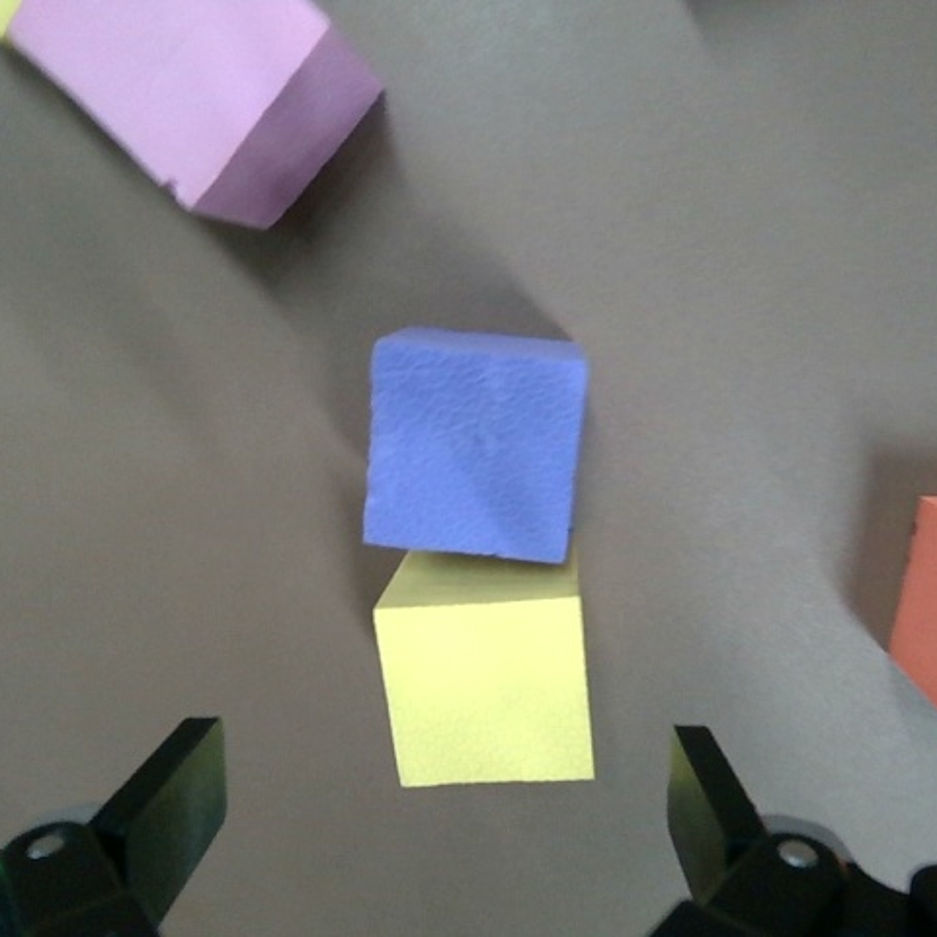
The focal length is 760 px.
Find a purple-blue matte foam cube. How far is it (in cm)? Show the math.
Position in the image: (475, 444)
Edges: (371, 434), (577, 454)
Size in pixels = sqrt((577 - 371)^2 + (454 - 434)^2) = 207 px
True size: about 5.7 cm
Depth = focal length * true size / size in pixels = 760 * 5.7 / 207 = 20.9 cm
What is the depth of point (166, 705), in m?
0.30
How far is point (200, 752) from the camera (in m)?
0.14
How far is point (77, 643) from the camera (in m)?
0.30
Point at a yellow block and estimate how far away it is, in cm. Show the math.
Position in the image: (479, 635)
Edges: (383, 675), (584, 659)
Size in pixels = sqrt((584 - 383)^2 + (675 - 659)^2) = 202 px
True size: about 5.9 cm
Depth = focal length * true size / size in pixels = 760 * 5.9 / 202 = 22.2 cm
